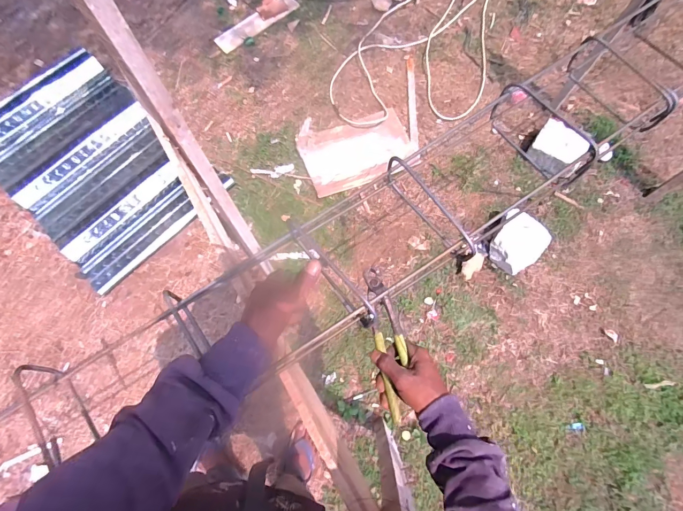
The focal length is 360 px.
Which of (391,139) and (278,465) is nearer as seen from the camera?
(278,465)

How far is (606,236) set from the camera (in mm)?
1520

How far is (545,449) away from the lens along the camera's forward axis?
48.94 inches

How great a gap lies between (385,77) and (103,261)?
1481mm

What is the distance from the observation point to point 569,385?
1.313 meters

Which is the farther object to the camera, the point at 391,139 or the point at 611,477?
the point at 391,139

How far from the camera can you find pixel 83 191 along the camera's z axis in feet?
5.126

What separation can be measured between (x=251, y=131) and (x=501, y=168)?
1.136m

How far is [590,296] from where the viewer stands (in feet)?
4.663

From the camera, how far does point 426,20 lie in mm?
1863

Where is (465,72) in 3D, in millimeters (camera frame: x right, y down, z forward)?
(601, -889, 1769)

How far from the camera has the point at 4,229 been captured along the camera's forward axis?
1.524m

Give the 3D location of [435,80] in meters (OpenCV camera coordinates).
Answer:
(0.451, -0.839, 1.751)

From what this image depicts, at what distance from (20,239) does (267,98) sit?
47.75 inches

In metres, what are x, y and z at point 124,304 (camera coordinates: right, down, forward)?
(-0.818, 0.187, 1.378)

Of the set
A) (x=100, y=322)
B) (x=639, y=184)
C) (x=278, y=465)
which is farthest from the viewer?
(x=639, y=184)

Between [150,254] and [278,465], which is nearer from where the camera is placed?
[278,465]

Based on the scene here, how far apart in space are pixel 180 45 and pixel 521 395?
7.125 ft

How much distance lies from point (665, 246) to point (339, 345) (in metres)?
1.389

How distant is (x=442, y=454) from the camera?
0.421m

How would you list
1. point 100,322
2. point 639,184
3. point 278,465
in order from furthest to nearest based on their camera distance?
point 639,184, point 100,322, point 278,465

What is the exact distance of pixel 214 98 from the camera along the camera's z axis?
173.1 cm

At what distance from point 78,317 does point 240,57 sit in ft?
4.512
